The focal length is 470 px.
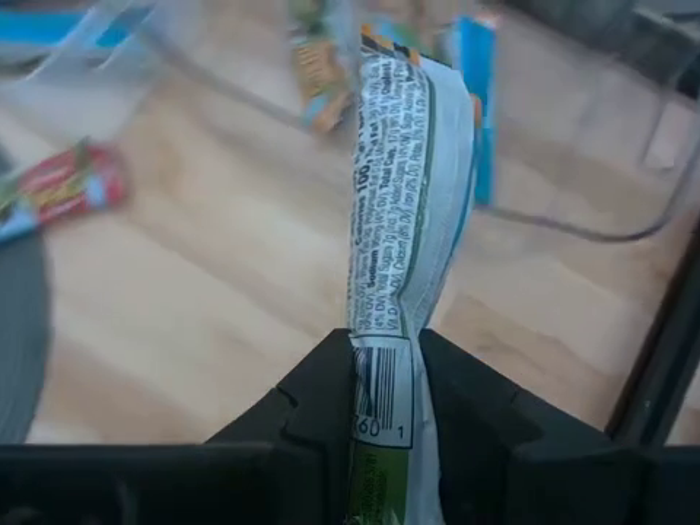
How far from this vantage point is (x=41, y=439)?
0.26 metres

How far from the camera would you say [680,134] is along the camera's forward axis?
0.30 meters

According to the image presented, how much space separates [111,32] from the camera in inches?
10.75

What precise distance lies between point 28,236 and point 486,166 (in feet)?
0.90

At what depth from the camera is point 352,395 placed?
0.09m

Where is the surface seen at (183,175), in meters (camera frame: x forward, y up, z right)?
(0.285, 0.053, -0.101)

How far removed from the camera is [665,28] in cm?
29.1

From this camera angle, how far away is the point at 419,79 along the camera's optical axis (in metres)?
0.10

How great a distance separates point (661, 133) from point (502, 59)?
110 mm

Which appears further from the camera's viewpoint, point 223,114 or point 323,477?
point 223,114

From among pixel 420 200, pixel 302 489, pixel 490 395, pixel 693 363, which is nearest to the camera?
pixel 302 489

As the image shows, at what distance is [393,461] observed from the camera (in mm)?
88

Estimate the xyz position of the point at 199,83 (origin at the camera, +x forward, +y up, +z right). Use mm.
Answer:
(297, 112, -95)

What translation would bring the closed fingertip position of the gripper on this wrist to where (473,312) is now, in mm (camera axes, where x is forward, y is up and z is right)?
(165, -10, 63)

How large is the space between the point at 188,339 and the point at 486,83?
227 millimetres

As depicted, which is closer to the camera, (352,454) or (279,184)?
(352,454)

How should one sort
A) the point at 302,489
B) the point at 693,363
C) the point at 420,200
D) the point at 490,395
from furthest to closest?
the point at 693,363 → the point at 420,200 → the point at 490,395 → the point at 302,489

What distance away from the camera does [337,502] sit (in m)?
0.07

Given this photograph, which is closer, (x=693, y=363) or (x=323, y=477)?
(x=323, y=477)

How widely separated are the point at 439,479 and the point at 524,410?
2.7 cm

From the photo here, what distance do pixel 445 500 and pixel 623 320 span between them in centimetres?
23.9

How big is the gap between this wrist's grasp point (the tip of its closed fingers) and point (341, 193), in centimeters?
18.8

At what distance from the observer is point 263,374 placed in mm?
265

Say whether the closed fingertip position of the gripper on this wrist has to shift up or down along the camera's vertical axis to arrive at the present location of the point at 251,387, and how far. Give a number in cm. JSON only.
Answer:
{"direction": "down", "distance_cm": 5.0}

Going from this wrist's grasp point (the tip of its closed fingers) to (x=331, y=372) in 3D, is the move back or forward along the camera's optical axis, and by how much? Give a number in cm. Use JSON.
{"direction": "back", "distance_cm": 2.8}

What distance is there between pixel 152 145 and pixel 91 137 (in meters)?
0.04

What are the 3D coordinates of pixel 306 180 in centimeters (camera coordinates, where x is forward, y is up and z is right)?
(28.7, 5.0, -2.6)
